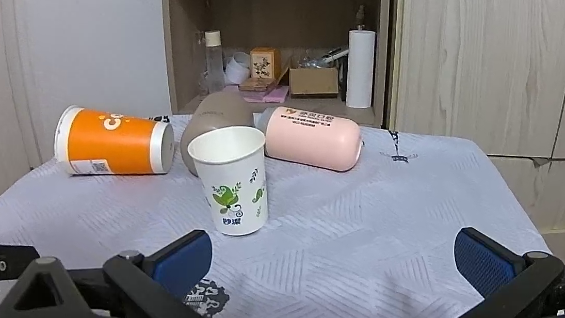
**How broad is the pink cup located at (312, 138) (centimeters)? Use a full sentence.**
Side to side, the width of the pink cup located at (312, 138) is about 6.1 centimeters.

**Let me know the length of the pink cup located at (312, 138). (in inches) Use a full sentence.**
Judging from the image, the pink cup located at (312, 138) is about 4.9 inches long.

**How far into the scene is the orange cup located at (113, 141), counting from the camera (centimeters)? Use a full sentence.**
In camera coordinates, the orange cup located at (113, 141) has a depth of 38.8 centimeters.

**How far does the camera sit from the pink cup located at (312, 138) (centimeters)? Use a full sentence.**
The pink cup located at (312, 138) has a depth from the camera of 43.3 centimeters.

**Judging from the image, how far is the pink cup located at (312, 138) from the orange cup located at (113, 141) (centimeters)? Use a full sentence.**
The distance separating the pink cup located at (312, 138) and the orange cup located at (113, 141) is roughly 23.1 centimeters.

